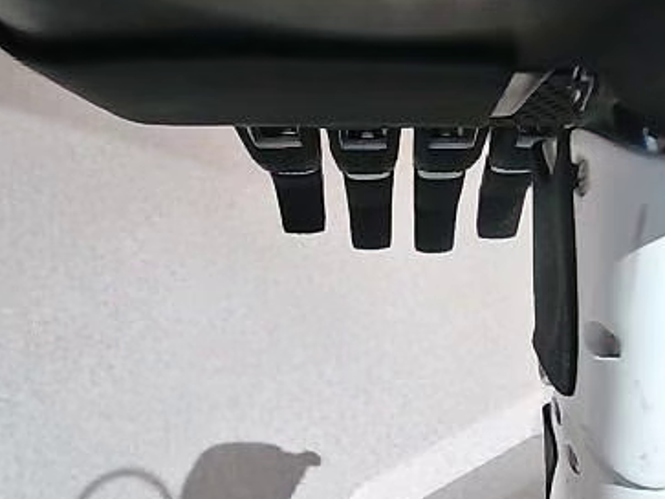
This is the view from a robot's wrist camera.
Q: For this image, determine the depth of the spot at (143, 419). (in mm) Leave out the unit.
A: 598
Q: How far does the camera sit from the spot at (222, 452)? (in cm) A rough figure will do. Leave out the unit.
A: 59
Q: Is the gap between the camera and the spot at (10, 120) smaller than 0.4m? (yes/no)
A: no
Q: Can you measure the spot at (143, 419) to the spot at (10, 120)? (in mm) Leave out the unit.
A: 437
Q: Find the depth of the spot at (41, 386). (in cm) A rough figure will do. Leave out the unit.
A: 60
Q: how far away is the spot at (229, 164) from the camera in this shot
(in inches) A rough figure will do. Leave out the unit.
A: 33
